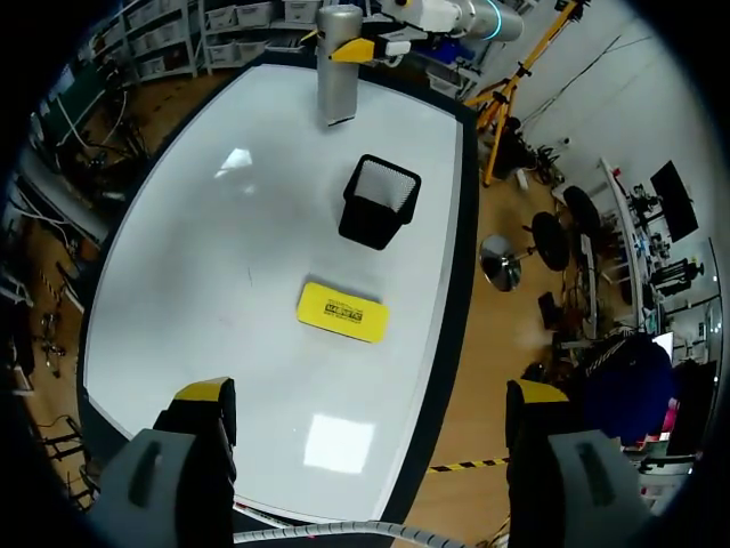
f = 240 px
| the surface at (282,314) depth value | 295 mm |
| further back: the surface at (308,177) or the surface at (550,210) | The surface at (550,210) |
| depth order the surface at (480,435) vs the surface at (530,396) - farther | The surface at (480,435) |
| the surface at (510,317)-the surface at (390,277) closer to camera | The surface at (390,277) |
| true distance the surface at (308,177) to the surface at (550,210) | 2347 mm |
| the surface at (390,277) distance from the surface at (480,435) | 1342 mm |
